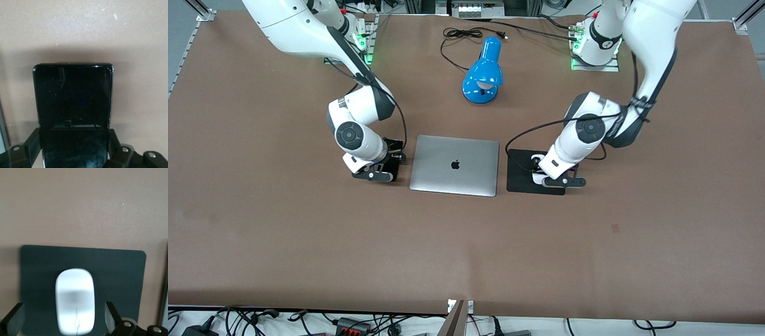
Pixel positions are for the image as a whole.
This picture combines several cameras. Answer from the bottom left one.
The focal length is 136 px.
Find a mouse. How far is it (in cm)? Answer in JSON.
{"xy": [75, 301], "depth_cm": 21.0}
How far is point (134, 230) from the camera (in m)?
0.219
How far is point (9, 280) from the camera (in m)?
0.222
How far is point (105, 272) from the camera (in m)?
0.229
